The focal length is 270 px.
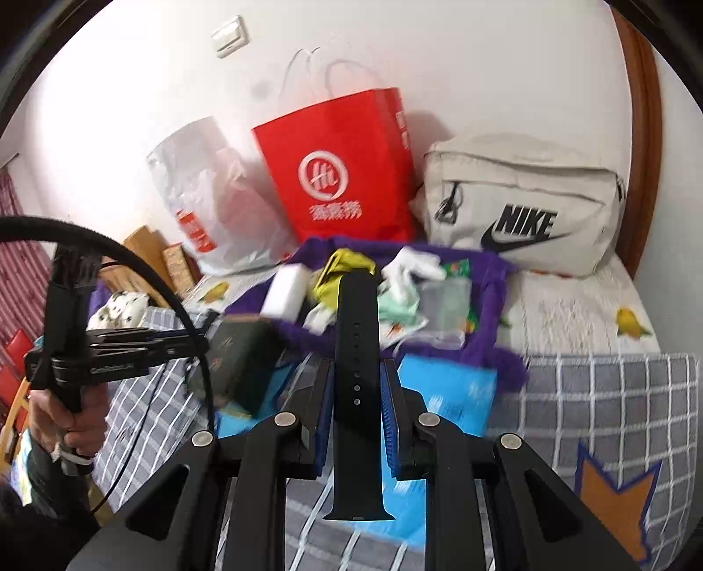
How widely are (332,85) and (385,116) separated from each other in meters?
0.180

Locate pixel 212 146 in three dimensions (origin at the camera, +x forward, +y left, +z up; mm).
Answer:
(370, 253, 269)

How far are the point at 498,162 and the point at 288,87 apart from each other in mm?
417

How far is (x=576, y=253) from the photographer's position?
11.74 inches

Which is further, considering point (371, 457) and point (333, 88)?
point (333, 88)

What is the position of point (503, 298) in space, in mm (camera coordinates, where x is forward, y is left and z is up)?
(299, -181, 1)

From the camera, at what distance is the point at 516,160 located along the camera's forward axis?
0.300m

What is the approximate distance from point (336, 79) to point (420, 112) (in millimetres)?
170

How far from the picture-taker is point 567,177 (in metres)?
0.273

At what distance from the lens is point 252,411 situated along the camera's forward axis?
0.283 m

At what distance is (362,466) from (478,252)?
344 millimetres

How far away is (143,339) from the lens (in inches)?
7.83

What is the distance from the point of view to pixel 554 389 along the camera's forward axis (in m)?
0.213

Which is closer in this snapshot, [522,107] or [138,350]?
[138,350]

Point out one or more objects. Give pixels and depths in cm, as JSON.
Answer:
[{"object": "beige Nike bag", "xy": [523, 207], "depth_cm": 30.7}]

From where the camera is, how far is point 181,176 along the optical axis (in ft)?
1.228

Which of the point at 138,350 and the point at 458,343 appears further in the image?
the point at 458,343

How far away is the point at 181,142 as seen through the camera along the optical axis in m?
0.332
